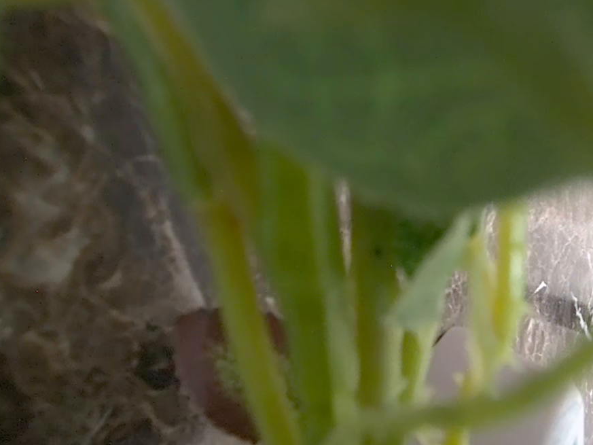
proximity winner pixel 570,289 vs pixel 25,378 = pixel 25,378
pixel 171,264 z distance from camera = 3.4in
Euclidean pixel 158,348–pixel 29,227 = 1.2in
